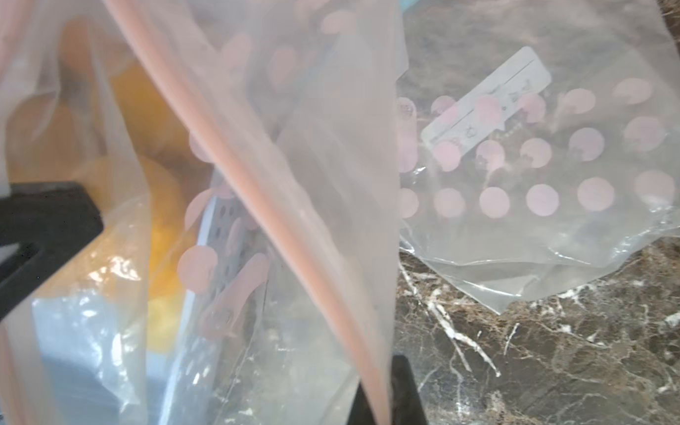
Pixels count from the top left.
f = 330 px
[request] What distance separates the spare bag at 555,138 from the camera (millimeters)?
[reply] approximately 263 mm
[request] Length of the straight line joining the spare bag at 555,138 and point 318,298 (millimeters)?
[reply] approximately 275 mm
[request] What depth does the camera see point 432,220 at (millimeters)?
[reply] approximately 280 mm
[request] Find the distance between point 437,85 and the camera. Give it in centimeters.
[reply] approximately 28.1 cm
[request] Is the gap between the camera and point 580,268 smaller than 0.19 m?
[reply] no
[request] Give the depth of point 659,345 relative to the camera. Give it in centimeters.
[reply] approximately 25.4 cm
